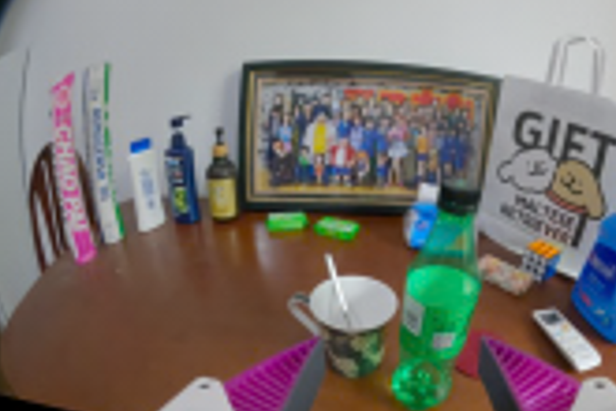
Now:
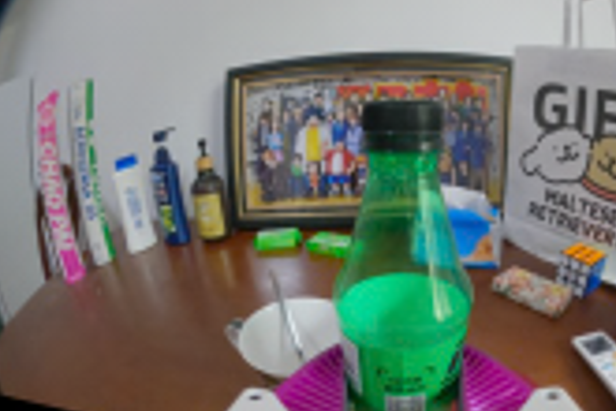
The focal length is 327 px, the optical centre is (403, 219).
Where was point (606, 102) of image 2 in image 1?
[574, 134]
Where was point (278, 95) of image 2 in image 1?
[289, 91]
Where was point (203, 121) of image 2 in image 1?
[214, 109]
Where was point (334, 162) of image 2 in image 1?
[337, 155]
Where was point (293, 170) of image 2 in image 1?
[300, 159]
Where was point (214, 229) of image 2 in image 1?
[226, 211]
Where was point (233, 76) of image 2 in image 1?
[249, 70]
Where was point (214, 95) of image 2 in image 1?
[226, 85]
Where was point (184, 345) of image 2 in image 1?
[227, 317]
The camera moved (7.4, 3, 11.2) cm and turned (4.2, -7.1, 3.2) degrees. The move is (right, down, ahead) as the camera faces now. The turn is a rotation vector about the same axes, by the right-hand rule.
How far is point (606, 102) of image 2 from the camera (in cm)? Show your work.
Same point in image 1: (574, 134)
Lens distortion: too large to triangulate
Depth by eye ≈ 37.9 cm
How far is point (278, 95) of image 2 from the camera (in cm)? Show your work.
Same point in image 1: (289, 91)
Lens distortion: too large to triangulate
Depth by eye ≈ 61.5 cm
